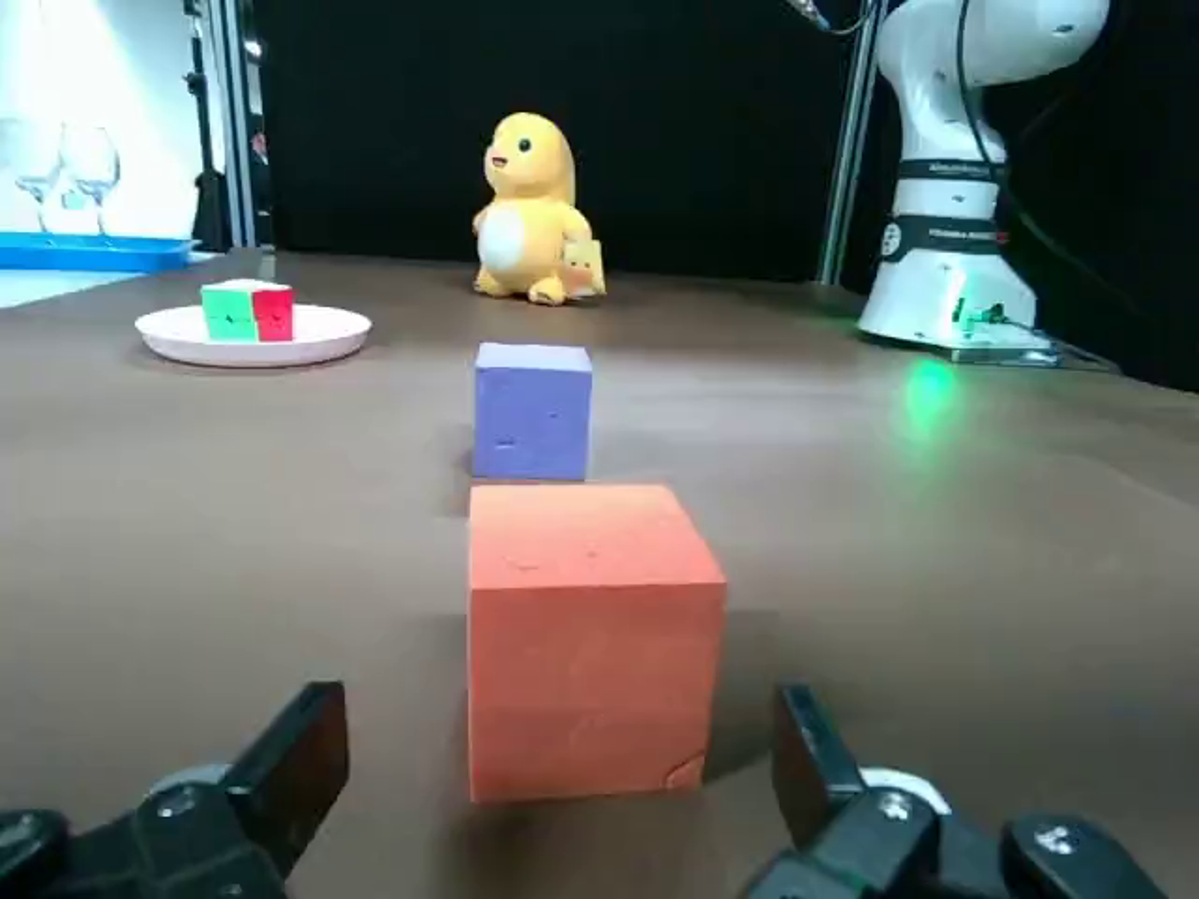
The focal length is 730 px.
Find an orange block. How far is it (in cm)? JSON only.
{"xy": [596, 585], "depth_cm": 16.7}
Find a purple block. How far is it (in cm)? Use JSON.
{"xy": [531, 388], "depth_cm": 37.2}
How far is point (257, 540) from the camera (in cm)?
30.4
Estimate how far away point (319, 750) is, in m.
0.128
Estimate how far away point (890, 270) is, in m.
0.860
